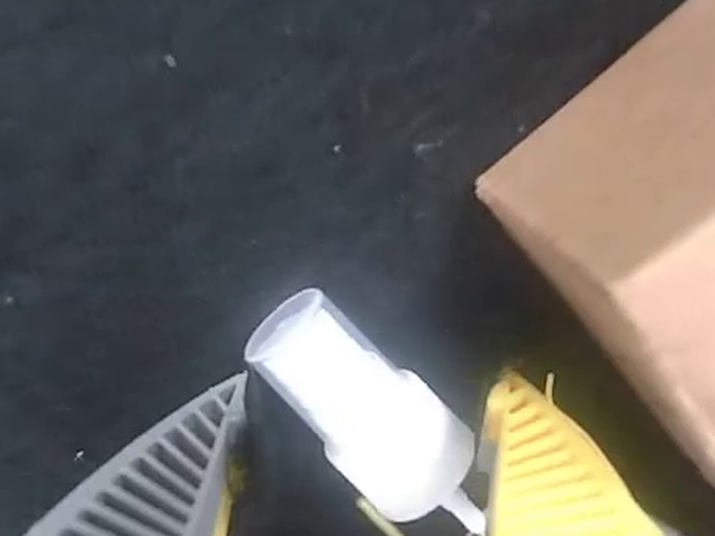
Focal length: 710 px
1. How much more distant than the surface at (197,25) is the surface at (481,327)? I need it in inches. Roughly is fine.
Roughly 1in
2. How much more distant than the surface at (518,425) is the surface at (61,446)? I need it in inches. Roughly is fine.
Roughly 1in
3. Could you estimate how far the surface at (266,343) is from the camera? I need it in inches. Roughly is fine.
Roughly 5in
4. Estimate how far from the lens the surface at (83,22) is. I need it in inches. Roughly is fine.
Roughly 4in
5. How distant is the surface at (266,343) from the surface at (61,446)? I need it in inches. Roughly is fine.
Roughly 2in
